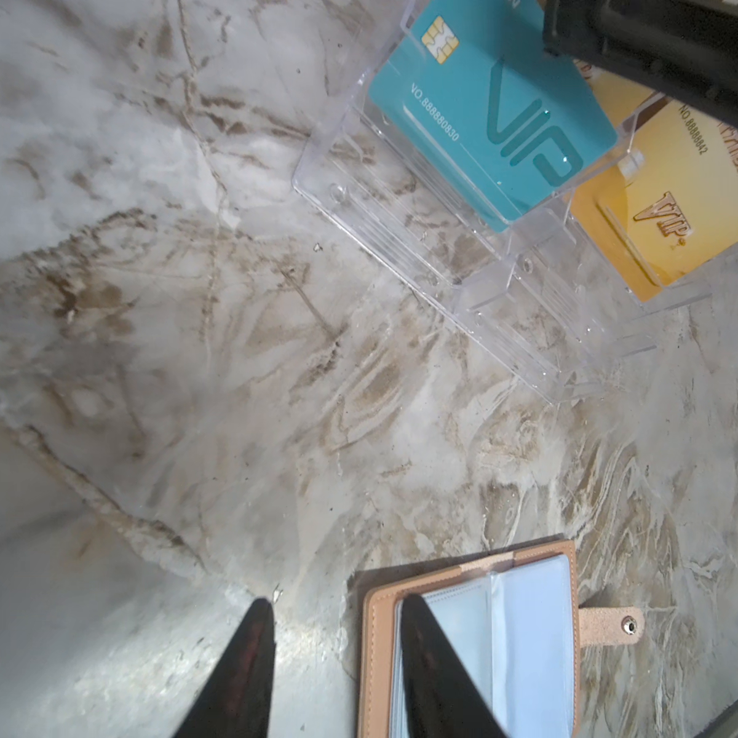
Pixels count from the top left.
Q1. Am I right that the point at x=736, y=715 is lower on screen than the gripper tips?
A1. yes

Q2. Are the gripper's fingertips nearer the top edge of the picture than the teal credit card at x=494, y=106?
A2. no

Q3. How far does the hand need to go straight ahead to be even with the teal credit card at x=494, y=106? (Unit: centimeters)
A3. 12.3 cm

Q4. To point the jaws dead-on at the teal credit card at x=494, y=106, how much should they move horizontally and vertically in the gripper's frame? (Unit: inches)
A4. 2.4 in right; 4.2 in up

